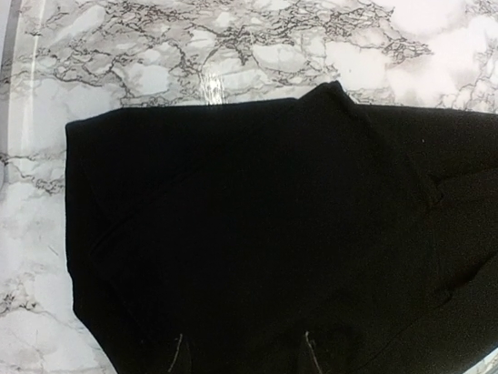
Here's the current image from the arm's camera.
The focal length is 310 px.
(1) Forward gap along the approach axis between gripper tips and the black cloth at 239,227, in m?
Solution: About 0.103 metres, forward only.
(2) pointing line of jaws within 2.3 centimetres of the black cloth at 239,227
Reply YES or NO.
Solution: YES
